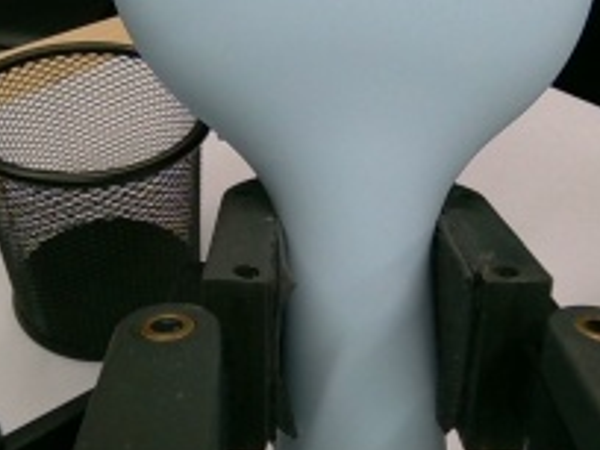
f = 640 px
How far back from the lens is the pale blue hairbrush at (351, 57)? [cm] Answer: Estimated at 8.9 centimeters.
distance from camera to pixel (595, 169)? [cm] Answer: 41.0 centimeters or so.
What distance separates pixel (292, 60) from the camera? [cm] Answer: 9.0 centimeters from the camera.
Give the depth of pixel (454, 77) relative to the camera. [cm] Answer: I'd say 9.1 centimeters.
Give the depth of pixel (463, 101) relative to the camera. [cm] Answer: Roughly 9.3 centimeters from the viewpoint.
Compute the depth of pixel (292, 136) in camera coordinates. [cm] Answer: Depth: 9.5 centimeters.
